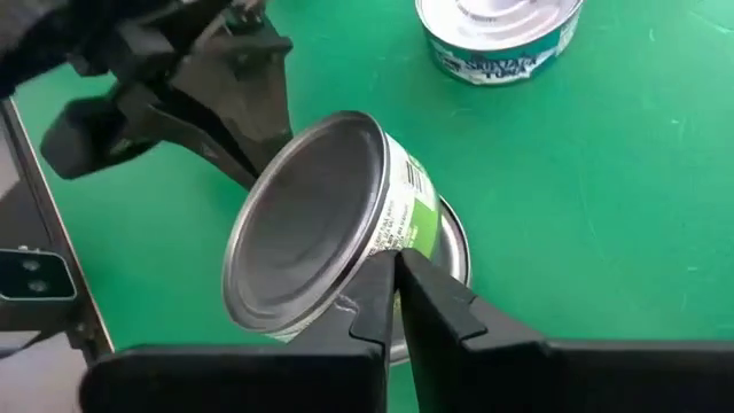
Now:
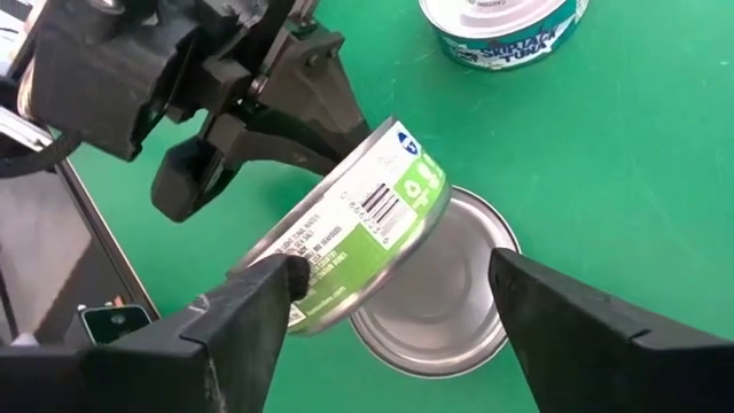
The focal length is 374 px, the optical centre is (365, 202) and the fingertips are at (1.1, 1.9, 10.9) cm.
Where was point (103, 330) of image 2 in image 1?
[13, 276]
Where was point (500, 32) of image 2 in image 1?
[486, 47]
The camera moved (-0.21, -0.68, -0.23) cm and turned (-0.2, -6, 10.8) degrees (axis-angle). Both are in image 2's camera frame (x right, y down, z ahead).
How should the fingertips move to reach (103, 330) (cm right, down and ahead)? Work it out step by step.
In image 1: (13, 276)
Lens distortion: small
Corrected for the turn = (13, 276) rotated by (0.2, 6, -10.8) degrees = (98, 324)
Parallax in y = 324 - 330 = -6 px, too small to triangulate
Depth ≈ 25.0 cm
Right of the camera ≈ -17.7 cm
Down from the camera ≈ 8.7 cm
Offset = (right, down, depth) - fingertips = (-17.7, 8.7, 25.0) - (1.1, 1.9, 10.9) = (-18.8, 6.8, 14.1) cm
If I closed now, would that point be between the fingertips? no
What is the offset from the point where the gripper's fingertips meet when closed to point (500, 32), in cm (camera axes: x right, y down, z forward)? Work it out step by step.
In image 1: (486, 47)
Lens distortion: small
Corrected for the turn = (486, 47) rotated by (0.2, 6, -10.8) degrees = (498, 15)
Parallax in y = 15 - 32 = -17 px
Pixels from centre = 15 - 202 = -187 px
Depth = (focal length × move down - pixels from centre × move ahead) / parallax = (374 × (-0.68) - (-187) × (-0.23)) / (-17) = (-254.32 - 43.01) / (-17) = -297.33 / (-17) = 17.5 cm
Right of the camera = (x - centre x) × depth / focal length = (500 - 365) × 17.5 / 374 = 6.3 cm
Down from the camera = (y - centre y) × depth / focal length = (32 - 202) × 17.5 / 374 = -8.0 cm
Offset = (right, down, depth) - fingertips = (6.3, -8.0, 17.5) - (1.1, 1.9, 10.9) = (5.2, -9.9, 6.6) cm
If I closed now, would that point be between the fingertips? no
